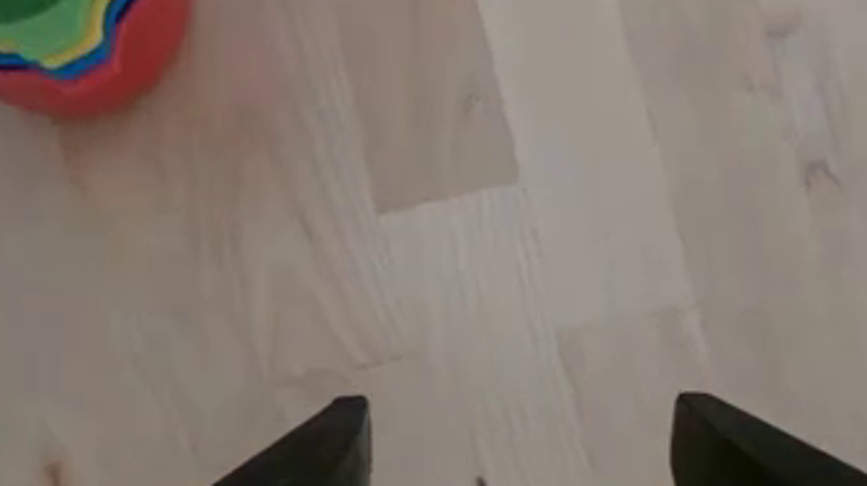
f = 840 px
Please say distance from gripper finger tip until the red cup. [cm]
Close to 18.2 cm.

